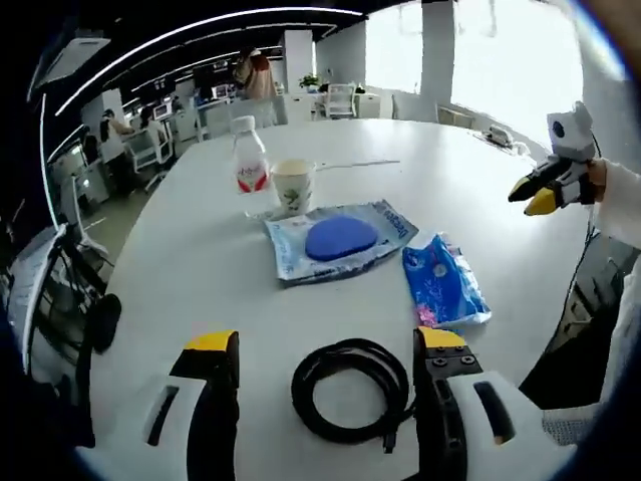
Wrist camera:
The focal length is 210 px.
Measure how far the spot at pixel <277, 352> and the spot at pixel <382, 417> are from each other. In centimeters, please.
12.4 centimeters
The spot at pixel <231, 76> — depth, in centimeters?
226.0 centimeters
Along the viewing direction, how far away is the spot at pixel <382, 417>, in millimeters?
133 millimeters
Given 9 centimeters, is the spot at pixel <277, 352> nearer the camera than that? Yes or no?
No
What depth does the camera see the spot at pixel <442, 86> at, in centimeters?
194.8 centimeters
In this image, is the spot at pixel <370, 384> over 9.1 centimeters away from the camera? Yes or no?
Yes
